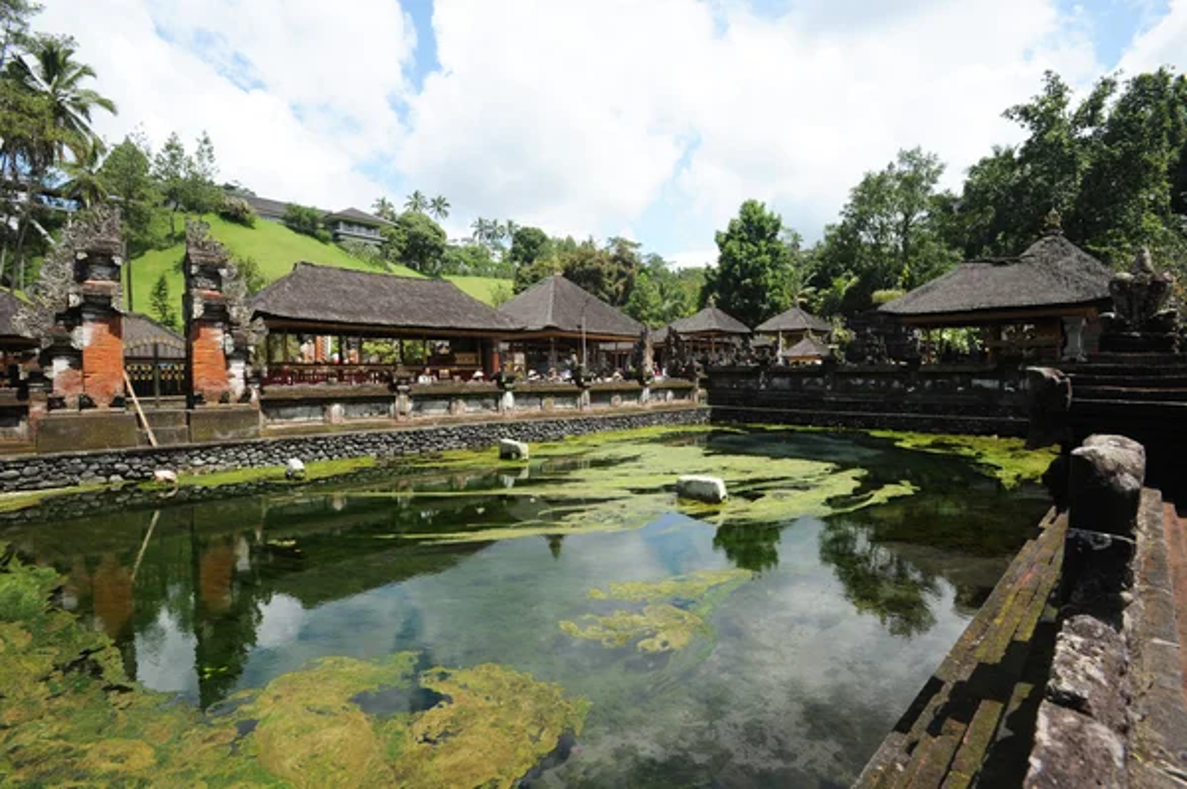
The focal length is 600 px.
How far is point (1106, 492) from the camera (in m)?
2.232
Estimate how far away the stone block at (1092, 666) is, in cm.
173.6
